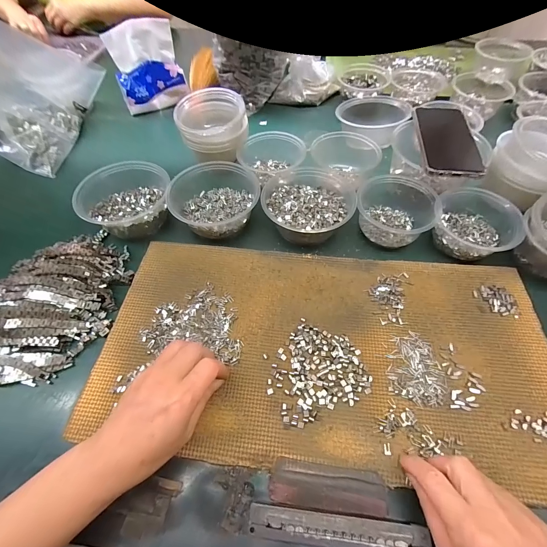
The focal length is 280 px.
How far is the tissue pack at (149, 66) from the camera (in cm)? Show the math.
Edges: (132, 18), (159, 110)
Physical size parallel to the image plane: about 20.7 cm
Size in the image = sqrt((159 - 132)^2 + (110 - 18)^2) = 96 px
Depth = focal length * physical size / size in the image = 280 * 20.7 / 96 = 60.4 cm
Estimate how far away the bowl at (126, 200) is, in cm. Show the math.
Edges: (71, 201), (166, 201)
Physical size parallel to the image plane: about 14.8 cm
Size in the image = 166 - 71 = 95 px
Depth = focal length * physical size / size in the image = 280 * 14.8 / 95 = 43.6 cm
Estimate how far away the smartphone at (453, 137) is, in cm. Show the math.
Edges: (415, 108), (484, 173)
Physical size parallel to the image plane: about 14.2 cm
Size in the image = sqrt((484 - 415)^2 + (173 - 108)^2) = 95 px
Depth = focal length * physical size / size in the image = 280 * 14.2 / 95 = 41.9 cm
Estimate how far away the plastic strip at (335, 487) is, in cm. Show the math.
Edges: (269, 479), (387, 498)
Physical size parallel to the image plane: about 11.1 cm
Size in the image = sqrt((387 - 269)^2 + (498 - 479)^2) = 120 px
Depth = focal length * physical size / size in the image = 280 * 11.1 / 120 = 25.9 cm
